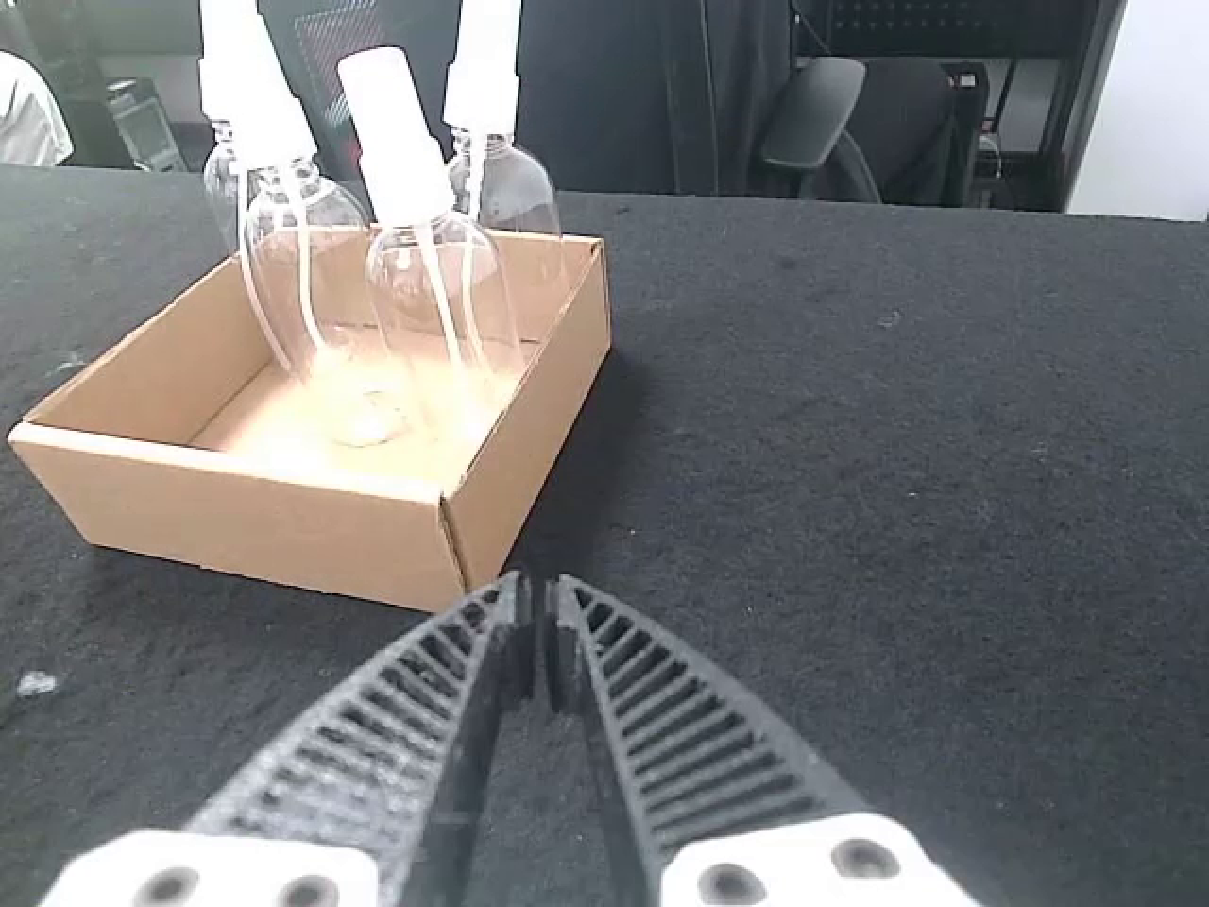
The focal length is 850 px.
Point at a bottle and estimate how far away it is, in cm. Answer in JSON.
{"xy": [435, 273], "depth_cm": 25.8}
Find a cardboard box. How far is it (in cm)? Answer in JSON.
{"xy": [157, 448], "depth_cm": 25.8}
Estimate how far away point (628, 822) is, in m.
0.090
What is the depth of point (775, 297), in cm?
35.7
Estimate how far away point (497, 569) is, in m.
0.266
